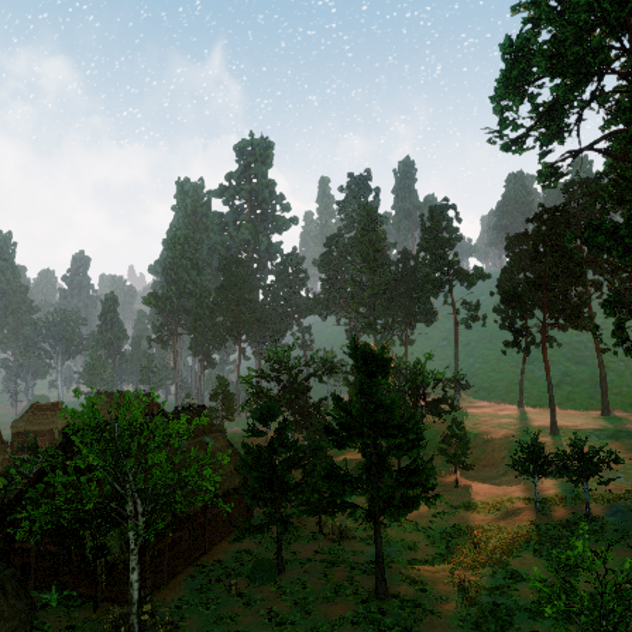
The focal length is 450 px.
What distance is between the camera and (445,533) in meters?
28.2

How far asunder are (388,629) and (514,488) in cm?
2458

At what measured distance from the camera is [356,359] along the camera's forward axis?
2060 cm

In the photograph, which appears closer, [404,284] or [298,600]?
[298,600]

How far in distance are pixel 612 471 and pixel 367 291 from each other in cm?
4648

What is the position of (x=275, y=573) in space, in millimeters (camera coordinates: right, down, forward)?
(-1978, 13050, 22374)

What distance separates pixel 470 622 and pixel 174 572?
14824mm

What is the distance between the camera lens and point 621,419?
51.8 meters

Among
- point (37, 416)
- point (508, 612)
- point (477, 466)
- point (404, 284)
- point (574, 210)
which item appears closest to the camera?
point (508, 612)

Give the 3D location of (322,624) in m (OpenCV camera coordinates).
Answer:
(0.30, 12.88, 18.33)

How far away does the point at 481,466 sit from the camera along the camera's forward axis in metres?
45.1

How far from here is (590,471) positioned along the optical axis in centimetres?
2747

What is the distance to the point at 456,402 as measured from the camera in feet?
217

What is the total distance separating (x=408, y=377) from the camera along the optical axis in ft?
148

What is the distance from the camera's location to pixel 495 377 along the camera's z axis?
2940 inches

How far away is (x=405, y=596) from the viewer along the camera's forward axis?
1933 cm

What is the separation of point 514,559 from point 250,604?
1346cm

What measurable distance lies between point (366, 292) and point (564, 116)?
40855mm

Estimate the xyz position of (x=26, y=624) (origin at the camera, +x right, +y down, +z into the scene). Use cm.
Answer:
(-1201, 1286, 1864)

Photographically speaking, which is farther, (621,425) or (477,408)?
(477,408)

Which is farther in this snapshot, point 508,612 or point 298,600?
point 298,600

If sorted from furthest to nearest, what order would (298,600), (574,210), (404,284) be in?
(404,284) > (574,210) > (298,600)

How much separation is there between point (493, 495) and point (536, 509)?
7.53 meters
